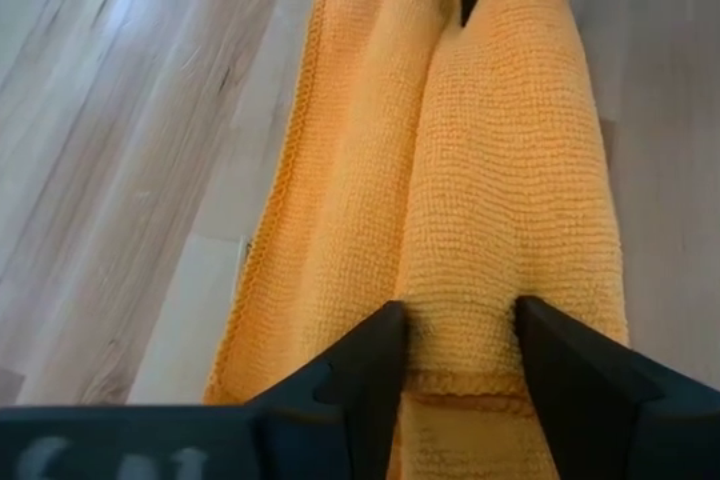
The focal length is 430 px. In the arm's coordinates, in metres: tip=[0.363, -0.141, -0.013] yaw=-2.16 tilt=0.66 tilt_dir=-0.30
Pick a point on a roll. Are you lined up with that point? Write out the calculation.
Roll: at (463, 314)
Going straight down, the gripper lands at: (458, 319)
Offset right in the picture: about 0.002 m
Offset up in the picture: about 0.000 m
Picture right, in the arm's axes = (cos(yaw), sin(yaw)) = (cos(-2.16), sin(-2.16)) = (-0.556, -0.831)
Picture up, in the arm's axes = (-sin(yaw), cos(yaw)) = (0.831, -0.556)
Move = offset right * picture right + offset up * picture up = 0.002 * (-0.556, -0.831) + 0.000 * (0.831, -0.556) = (-0.001, -0.002) m
Goal = tip + move = (0.363, -0.141) + (-0.001, -0.002) = (0.362, -0.143) m
Distance to move = sqrt((-0.001)^2 + (-0.002)^2) = 0.002 m
Lined up (within 0.02 m)? 0.002 < 0.02, so yes
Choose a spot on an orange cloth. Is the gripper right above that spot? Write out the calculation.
Orange cloth: at (327, 200)
Going straight down, the gripper lands at: (458, 319)
Offset right in the picture: about -0.036 m
Offset up in the picture: about 0.035 m
Picture right, in the arm's axes = (cos(yaw), sin(yaw)) = (cos(-2.16), sin(-2.16)) = (-0.556, -0.831)
Picture up, in the arm's axes = (-sin(yaw), cos(yaw)) = (0.831, -0.556)
Move = offset right * picture right + offset up * picture up = -0.036 * (-0.556, -0.831) + 0.035 * (0.831, -0.556) = (0.049, 0.010) m
Goal = tip + move = (0.363, -0.141) + (0.049, 0.010) = (0.412, -0.131) m
Distance to move = sqrt(0.049^2 + 0.010^2) = 0.050 m
Lined up (within 0.02 m)? 0.050 >= 0.02, so no
